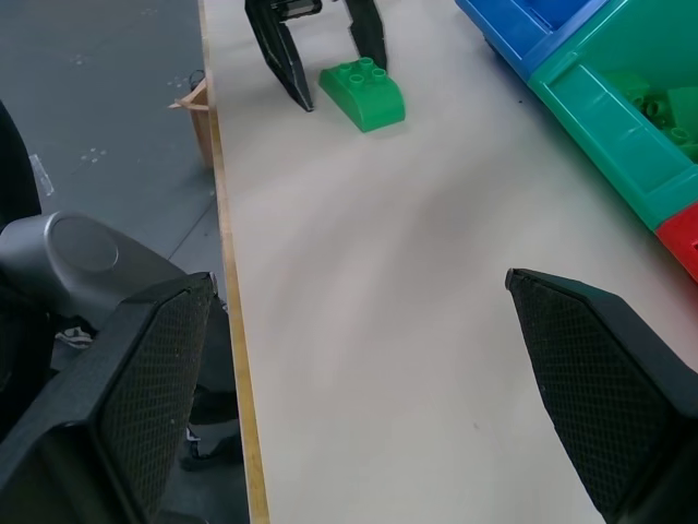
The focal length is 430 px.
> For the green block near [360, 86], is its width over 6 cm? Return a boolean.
False
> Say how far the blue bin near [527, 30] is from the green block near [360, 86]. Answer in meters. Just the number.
0.105
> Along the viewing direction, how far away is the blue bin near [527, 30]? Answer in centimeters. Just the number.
25.5
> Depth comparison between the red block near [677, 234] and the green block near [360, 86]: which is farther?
green block
